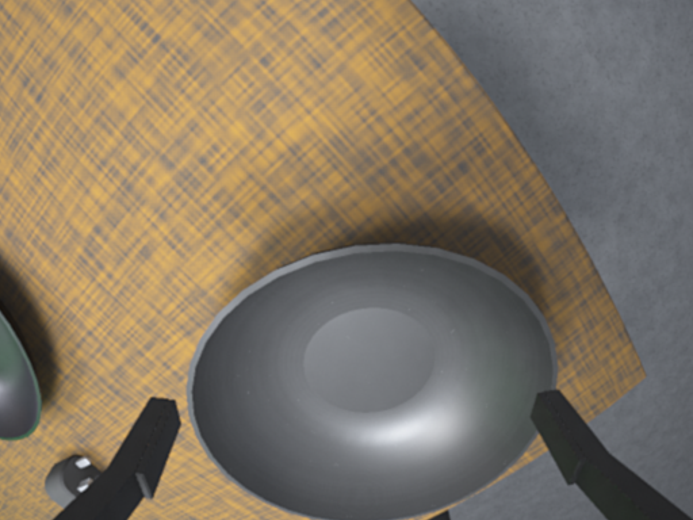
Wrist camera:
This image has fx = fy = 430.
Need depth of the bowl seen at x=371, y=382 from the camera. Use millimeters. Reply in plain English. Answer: Its depth is about 262 mm.
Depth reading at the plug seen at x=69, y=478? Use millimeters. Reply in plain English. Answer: I'd say 270 mm.
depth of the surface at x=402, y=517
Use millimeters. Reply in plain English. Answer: Looks like 247 mm.
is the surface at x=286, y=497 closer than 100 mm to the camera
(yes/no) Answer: No
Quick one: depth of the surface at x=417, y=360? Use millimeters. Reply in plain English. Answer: Approximately 256 mm.
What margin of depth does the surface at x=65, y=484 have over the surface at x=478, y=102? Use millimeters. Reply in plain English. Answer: Around 61 mm, I think.
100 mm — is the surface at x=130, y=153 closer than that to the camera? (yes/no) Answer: No
